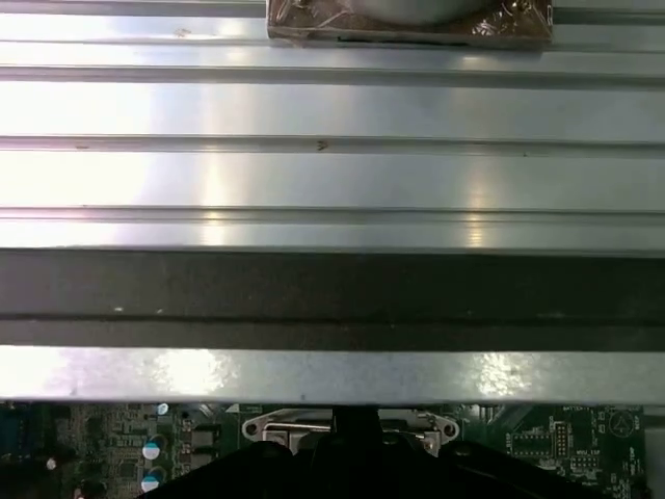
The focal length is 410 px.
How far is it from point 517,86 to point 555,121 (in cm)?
2.9

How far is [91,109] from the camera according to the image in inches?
8.97

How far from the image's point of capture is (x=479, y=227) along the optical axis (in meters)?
0.231

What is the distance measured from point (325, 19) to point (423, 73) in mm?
62

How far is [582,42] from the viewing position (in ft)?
0.773

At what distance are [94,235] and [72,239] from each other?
0.039 ft

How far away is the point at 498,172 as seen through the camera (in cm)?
23.1

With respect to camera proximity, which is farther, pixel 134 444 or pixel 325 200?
pixel 325 200

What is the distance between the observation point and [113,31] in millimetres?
231

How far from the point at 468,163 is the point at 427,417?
5.39 inches

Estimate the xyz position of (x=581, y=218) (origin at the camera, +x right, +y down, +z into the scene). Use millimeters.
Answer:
(142, -20, 231)

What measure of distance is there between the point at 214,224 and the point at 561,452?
211 mm

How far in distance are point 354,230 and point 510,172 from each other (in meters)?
0.094

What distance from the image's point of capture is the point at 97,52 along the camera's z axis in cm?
23.0

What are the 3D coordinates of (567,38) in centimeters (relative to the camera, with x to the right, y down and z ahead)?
(13.8, -12.4, 23.6)

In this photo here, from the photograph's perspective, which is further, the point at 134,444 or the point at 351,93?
the point at 351,93

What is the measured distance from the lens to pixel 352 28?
8.76 inches

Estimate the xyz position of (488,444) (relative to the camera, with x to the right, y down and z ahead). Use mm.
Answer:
(76, 91, 196)

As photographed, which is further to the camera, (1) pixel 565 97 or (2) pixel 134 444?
(1) pixel 565 97

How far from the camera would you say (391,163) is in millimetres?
231

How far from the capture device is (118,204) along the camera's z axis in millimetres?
226
